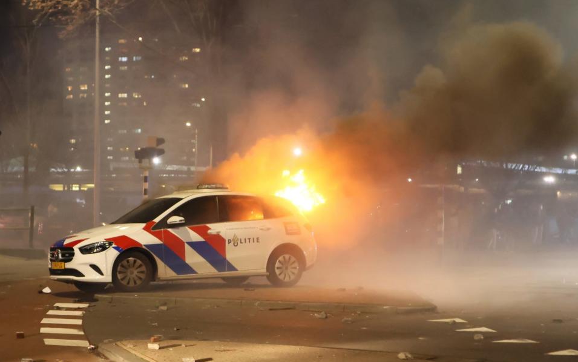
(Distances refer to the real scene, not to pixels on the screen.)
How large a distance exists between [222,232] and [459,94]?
8.54 m

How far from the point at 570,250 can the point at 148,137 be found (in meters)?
16.4

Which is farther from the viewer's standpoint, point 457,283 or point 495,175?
point 495,175

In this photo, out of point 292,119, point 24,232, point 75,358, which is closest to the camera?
point 75,358

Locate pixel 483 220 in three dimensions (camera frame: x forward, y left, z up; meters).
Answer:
(29.40, -7.56, -1.54)

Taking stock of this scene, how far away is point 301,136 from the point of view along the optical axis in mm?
20843

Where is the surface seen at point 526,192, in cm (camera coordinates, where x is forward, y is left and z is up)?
(3512, -1103, -52)

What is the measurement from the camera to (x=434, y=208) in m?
25.8

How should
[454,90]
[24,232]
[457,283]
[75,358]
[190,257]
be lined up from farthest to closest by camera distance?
[24,232] → [454,90] → [457,283] → [190,257] → [75,358]

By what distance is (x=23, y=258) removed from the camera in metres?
20.8

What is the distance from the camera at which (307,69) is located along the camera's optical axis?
884 inches

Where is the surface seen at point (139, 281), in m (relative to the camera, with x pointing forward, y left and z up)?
(11.66, 2.30, -1.54)

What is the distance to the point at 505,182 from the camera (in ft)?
123

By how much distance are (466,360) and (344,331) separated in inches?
84.8

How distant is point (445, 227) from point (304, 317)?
640 inches

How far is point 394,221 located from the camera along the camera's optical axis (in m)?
26.4

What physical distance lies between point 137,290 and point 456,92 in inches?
396

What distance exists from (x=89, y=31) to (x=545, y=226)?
69.0ft

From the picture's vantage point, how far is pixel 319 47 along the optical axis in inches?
875

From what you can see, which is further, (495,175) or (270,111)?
(495,175)

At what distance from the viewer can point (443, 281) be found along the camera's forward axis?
15.7 meters

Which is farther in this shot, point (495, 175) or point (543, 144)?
point (495, 175)

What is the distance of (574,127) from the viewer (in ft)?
59.9
